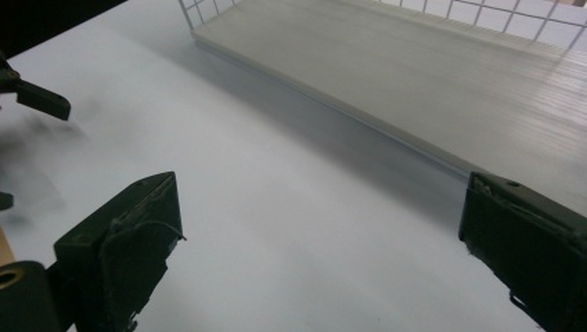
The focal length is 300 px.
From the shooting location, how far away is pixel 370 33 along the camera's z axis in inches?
11.48

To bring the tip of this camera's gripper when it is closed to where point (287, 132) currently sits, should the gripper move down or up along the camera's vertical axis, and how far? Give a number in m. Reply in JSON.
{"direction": "up", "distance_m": 0.034}

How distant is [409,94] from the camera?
0.236 meters

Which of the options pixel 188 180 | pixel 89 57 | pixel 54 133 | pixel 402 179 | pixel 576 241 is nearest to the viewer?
pixel 576 241

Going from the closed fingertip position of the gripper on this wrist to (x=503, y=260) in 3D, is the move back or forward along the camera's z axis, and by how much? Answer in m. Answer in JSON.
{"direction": "back", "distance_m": 0.038}

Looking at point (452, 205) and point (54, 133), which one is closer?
point (452, 205)

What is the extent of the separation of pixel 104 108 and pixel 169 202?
283 mm

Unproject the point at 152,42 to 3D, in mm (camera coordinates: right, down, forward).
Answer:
(-173, -153, 370)

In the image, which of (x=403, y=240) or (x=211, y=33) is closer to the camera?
(x=403, y=240)

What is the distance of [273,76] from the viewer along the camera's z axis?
0.286 meters

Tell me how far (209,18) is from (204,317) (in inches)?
13.17

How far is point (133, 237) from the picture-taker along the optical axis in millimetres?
68

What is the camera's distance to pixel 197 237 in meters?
0.207

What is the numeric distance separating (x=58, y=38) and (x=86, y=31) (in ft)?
0.129

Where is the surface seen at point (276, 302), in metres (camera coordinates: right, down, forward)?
(-0.010, 0.080, 0.176)

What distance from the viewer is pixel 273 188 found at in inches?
8.72

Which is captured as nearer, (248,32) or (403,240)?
(403,240)

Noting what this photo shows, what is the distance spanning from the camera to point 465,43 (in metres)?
0.264

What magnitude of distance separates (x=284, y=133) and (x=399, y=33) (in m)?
0.151

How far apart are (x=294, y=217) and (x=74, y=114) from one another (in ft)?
0.865

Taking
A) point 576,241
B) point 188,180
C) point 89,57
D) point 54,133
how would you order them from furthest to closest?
point 89,57 → point 54,133 → point 188,180 → point 576,241

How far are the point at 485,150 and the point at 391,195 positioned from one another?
0.068 meters

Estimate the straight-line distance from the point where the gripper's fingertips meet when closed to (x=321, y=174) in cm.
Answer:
11.1

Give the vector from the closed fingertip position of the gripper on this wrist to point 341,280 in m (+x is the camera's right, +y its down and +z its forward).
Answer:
(0.020, 0.061, 0.065)

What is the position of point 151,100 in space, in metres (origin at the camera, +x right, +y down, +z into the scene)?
(-0.143, -0.066, 0.304)

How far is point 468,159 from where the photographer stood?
0.195m

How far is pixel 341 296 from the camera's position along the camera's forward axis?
17.3cm
